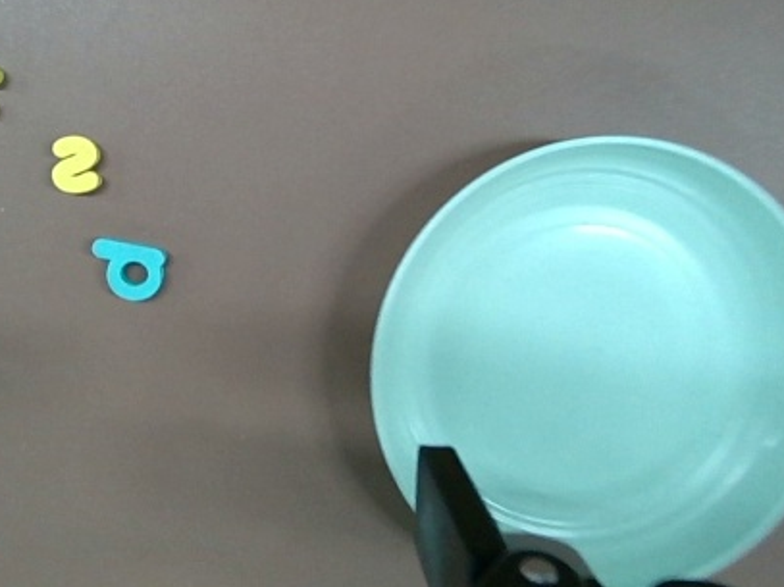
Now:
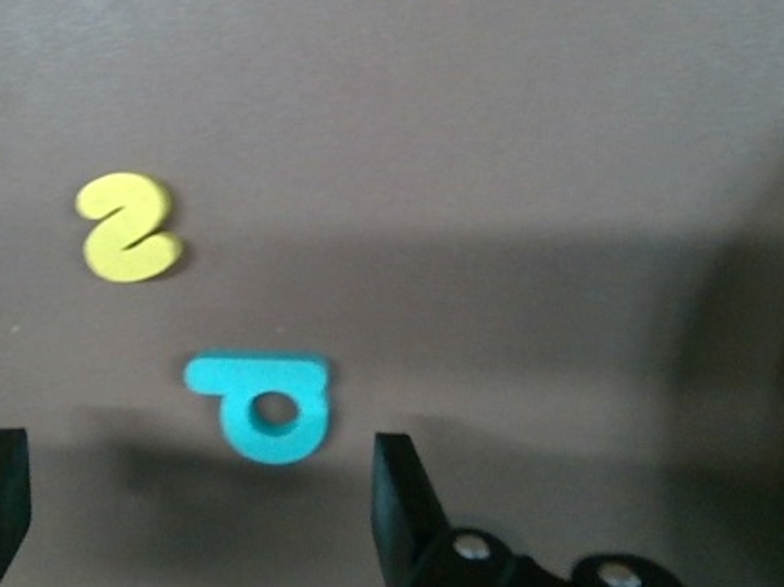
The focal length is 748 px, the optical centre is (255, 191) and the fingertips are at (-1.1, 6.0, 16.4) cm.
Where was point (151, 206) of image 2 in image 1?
[91, 156]
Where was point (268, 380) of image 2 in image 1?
[134, 256]
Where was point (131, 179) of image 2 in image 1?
[83, 140]
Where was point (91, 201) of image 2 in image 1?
[59, 148]
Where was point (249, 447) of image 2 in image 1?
[118, 289]
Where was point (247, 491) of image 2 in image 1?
[113, 312]
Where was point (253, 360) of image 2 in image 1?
[128, 244]
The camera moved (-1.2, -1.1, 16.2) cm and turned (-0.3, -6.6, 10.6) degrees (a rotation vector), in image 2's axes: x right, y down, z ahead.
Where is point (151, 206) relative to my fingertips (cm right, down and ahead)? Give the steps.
Match in image 1: (91, 156)
Lens distortion: small, but the parallax is too slight for a reliable depth
Depth ≈ 16.8 cm
Right of the camera = (x - centre x) · depth / focal length = (151 - 255) · 16.8 / 748 = -2.3 cm
Down from the camera = (y - centre y) · depth / focal length = (206 - 191) · 16.8 / 748 = 0.3 cm
Offset = (right, down, depth) - fingertips = (-2.3, 0.3, 16.8) - (-1.1, 6.0, 16.4) = (-1.2, -5.7, 0.4) cm
Would the fingertips close on that exact spot? no
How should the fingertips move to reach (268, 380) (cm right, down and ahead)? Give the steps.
Match in image 1: (134, 256)
Lens distortion: small
Without the rotation = (134, 256) rotated by (0.3, 6.6, -10.6) degrees = (234, 264)
Shift in y = 264 - 380 = -116 px
Pixels from centre = 264 - 191 = 73 px
Depth = (focal length · move down - pixels from centre · move ahead) / shift = (748 · (-1.1) - 73 · 16.2) / (-116) = (-822.8 - 1182.6) / (-116) = -2005.4 / (-116) = 17.3 cm
Right of the camera = (x - centre x) · depth / focal length = (268 - 255) · 17.3 / 748 = 0.3 cm
Down from the camera = (y - centre y) · depth / focal length = (380 - 191) · 17.3 / 748 = 4.4 cm
Offset = (right, down, depth) - fingertips = (0.3, 4.4, 17.3) - (-1.1, 6.0, 16.4) = (1.4, -1.6, 0.9) cm
Would the fingertips close on that exact spot? maybe
